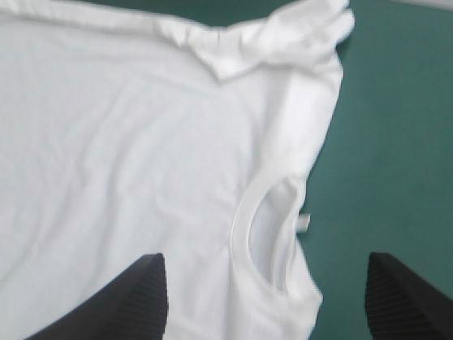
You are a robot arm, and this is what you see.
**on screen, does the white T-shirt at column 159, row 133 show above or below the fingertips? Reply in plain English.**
The white T-shirt at column 159, row 133 appears above the fingertips in the picture.

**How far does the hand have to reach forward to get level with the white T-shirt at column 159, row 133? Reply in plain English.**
Looking down the gripper's axis, the fingertips are behind the white T-shirt at column 159, row 133 by 13.7 inches.

